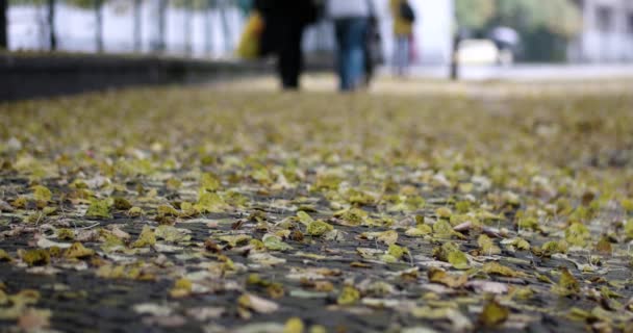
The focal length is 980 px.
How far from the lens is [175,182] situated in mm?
5195

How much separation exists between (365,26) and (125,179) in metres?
11.0

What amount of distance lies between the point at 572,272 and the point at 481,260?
0.39 metres

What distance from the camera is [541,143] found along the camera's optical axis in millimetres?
9633

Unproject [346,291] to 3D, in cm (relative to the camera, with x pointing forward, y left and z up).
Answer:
(305, -9, -39)

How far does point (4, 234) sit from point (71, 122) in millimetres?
5423

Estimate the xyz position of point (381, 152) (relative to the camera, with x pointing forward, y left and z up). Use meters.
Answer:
(7.64, -0.51, 0.11)

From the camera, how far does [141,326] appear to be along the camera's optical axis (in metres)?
2.67

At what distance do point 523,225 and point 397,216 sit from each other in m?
0.68

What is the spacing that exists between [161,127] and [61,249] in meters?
5.73

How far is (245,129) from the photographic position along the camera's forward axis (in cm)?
927

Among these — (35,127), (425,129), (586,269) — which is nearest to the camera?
(586,269)

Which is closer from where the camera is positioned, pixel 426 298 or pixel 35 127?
pixel 426 298

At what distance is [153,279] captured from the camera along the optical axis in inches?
123

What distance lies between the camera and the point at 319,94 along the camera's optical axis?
1598 cm

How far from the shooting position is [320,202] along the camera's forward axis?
16.1 ft

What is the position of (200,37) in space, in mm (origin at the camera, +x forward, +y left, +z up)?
(20391, 2415, 2675)

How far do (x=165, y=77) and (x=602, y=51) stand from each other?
53.1m

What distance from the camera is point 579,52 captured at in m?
62.8

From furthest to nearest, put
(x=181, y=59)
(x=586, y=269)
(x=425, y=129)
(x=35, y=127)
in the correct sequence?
1. (x=181, y=59)
2. (x=425, y=129)
3. (x=35, y=127)
4. (x=586, y=269)

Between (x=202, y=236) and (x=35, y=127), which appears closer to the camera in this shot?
(x=202, y=236)

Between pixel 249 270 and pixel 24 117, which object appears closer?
pixel 249 270

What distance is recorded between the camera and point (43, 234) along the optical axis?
146 inches
